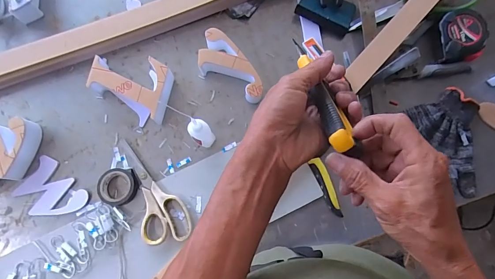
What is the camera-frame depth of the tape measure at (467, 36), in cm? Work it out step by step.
Opposite edges: (462, 8), (462, 60)
Real span across the line of sight: about 8.8 cm
Span in pixels = 60 - 8 = 52 px
Focal length: about 320 px
Depth = focal length * real span / span in pixels = 320 * 8.8 / 52 = 54.2 cm
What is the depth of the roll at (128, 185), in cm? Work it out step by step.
Opposite edges: (96, 186), (139, 186)
Real span across the line of sight: about 6.6 cm
Span in pixels = 139 - 96 = 43 px
Depth = focal length * real span / span in pixels = 320 * 6.6 / 43 = 49.1 cm
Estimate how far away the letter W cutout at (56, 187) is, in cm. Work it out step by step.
Opposite edges: (39, 158), (85, 205)
Real span across the line of sight: about 10.5 cm
Span in pixels = sqrt((85 - 39)^2 + (205 - 158)^2) = 66 px
Depth = focal length * real span / span in pixels = 320 * 10.5 / 66 = 50.9 cm
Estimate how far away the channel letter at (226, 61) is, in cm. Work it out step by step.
Opposite edges: (198, 50), (263, 86)
Real span across the line of sight: about 12.3 cm
Span in pixels = sqrt((263 - 198)^2 + (86 - 50)^2) = 74 px
Depth = focal length * real span / span in pixels = 320 * 12.3 / 74 = 53.2 cm
